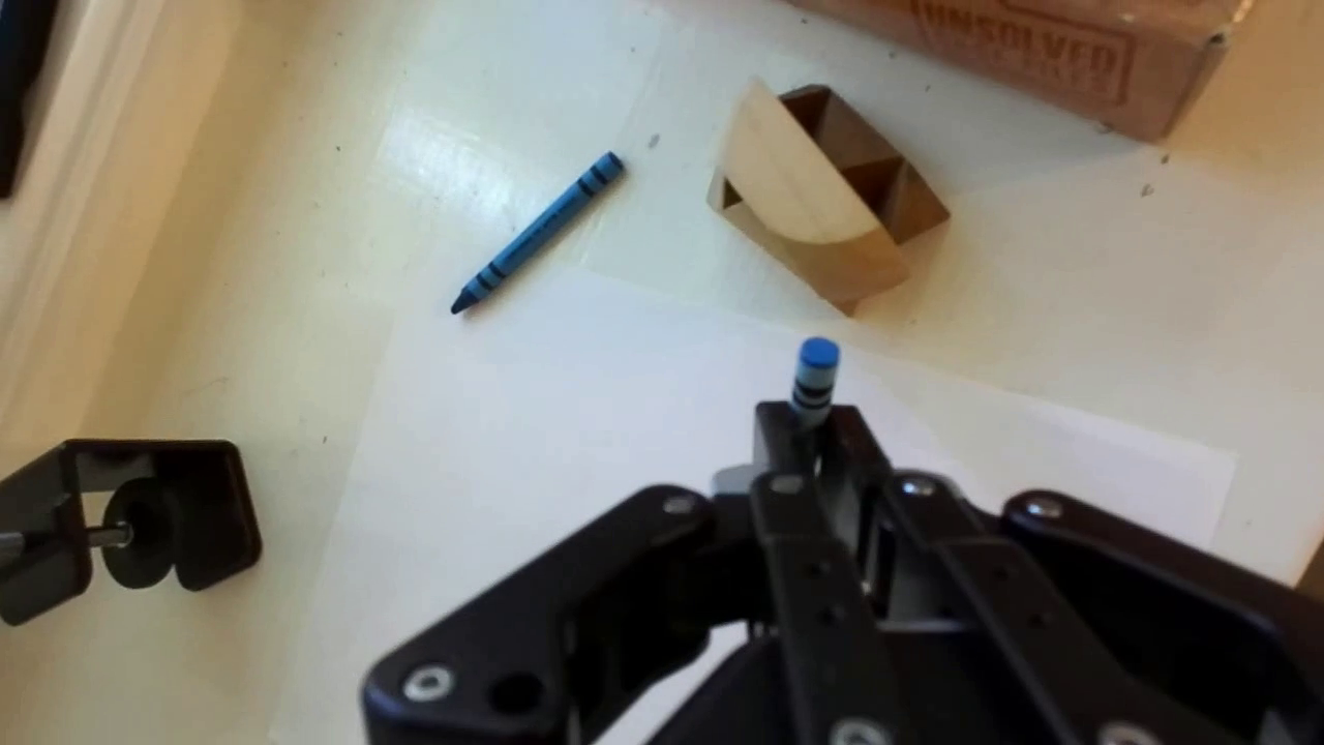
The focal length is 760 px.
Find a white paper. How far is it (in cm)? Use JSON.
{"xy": [517, 435], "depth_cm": 27.7}
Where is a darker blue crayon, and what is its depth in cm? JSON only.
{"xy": [538, 233], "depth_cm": 27.4}
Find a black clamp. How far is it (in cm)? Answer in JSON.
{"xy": [222, 507], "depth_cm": 32.0}
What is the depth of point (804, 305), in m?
0.240
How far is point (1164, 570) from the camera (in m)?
0.105
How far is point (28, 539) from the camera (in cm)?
26.5
